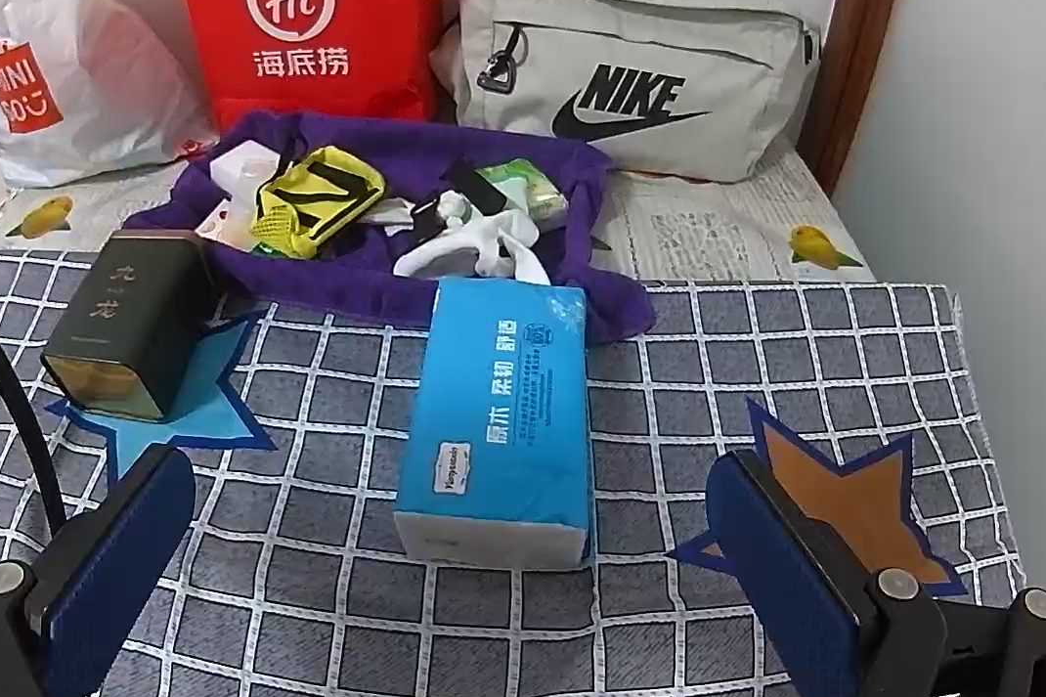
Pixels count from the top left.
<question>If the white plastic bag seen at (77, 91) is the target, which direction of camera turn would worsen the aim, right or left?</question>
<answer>Right</answer>
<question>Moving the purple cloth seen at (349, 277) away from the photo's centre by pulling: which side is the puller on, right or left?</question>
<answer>Left</answer>
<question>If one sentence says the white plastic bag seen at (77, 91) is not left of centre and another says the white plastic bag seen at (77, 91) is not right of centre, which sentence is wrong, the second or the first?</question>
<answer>The first</answer>
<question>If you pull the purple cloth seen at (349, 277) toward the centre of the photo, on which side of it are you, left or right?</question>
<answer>Right</answer>
